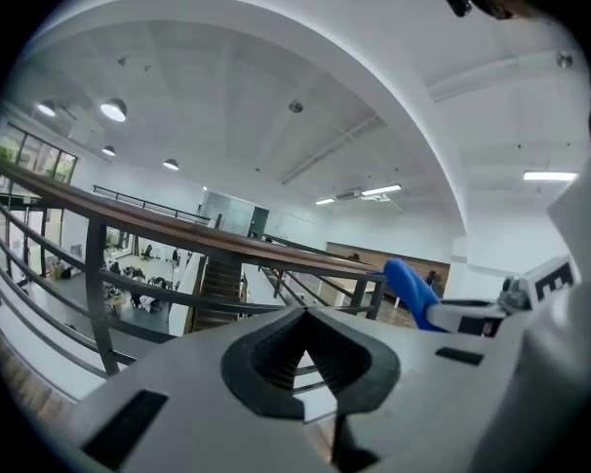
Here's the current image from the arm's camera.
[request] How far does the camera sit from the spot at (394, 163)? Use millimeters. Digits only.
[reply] 2912
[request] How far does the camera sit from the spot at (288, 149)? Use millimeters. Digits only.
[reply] 4076
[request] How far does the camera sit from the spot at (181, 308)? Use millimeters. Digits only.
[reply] 2392
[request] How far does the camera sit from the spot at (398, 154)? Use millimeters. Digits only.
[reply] 2583
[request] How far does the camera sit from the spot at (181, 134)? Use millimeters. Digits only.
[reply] 3900
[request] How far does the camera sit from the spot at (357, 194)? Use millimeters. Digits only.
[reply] 4126
